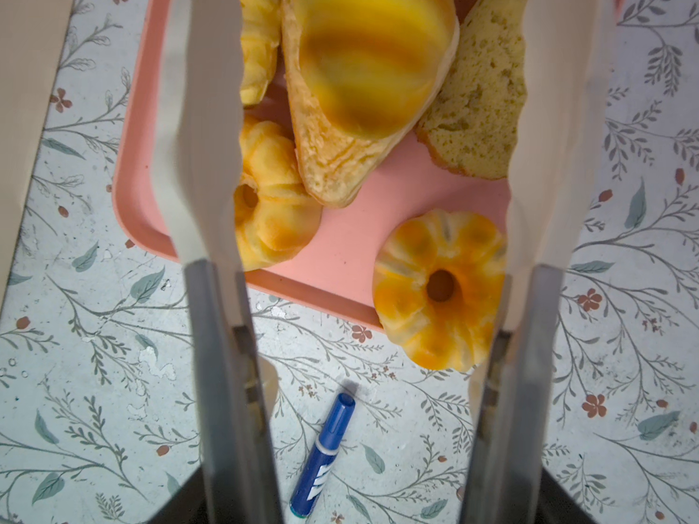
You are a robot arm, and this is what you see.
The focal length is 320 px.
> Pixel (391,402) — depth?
It's 23.7 cm away.
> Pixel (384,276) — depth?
It's 17.6 cm away.
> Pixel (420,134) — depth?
It's 18.6 cm away.
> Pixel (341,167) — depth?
It's 15.6 cm away.
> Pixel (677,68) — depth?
It's 18.4 cm away.
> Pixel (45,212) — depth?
It's 23.5 cm away.
